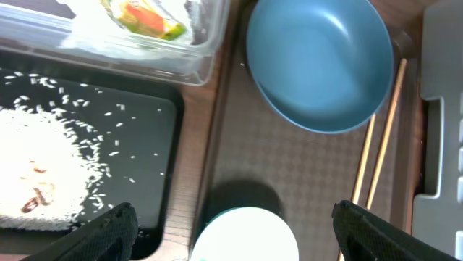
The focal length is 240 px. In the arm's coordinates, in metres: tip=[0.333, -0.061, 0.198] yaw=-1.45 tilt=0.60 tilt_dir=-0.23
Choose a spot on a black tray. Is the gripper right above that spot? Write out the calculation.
Black tray: at (148, 133)
Where the gripper would land: (194, 172)
Gap right in the image ≈ -0.057 m
Gap up in the image ≈ 0.047 m
Image right, in the arm's axes = (cos(yaw), sin(yaw)) = (cos(-1.45), sin(-1.45)) = (0.121, -0.993)
Image up, in the arm's axes = (-sin(yaw), cos(yaw)) = (0.993, 0.121)
Move = gap right * image right + gap up * image up = -0.057 * (0.121, -0.993) + 0.047 * (0.993, 0.121) = (0.040, 0.062) m
Goal = tip + move = (0.333, -0.061) + (0.040, 0.062) = (0.373, 0.001) m
Distance to move = sqrt(0.040^2 + 0.062^2) = 0.074 m
Lined up (within 0.02 m)? 0.074 >= 0.02, so no
